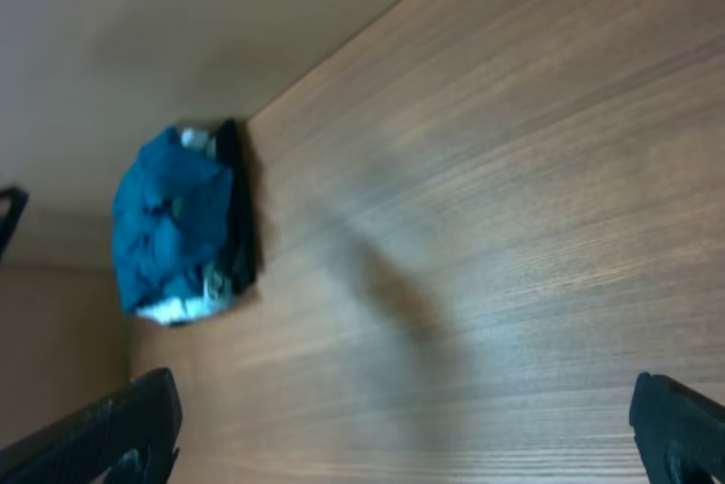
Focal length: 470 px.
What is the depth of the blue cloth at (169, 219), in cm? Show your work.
Real span ≈ 25.2 cm
Edges: (162, 299), (178, 132)
Apparent span = √((178 − 162)² + (299 − 132)²) = 168 px
Distance from the camera = focal length × real span ÷ apparent span = 470 × 25.2 ÷ 168 = 70.5 cm
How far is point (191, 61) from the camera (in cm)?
59.0
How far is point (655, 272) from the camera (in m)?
0.370
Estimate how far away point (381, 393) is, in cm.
53.1
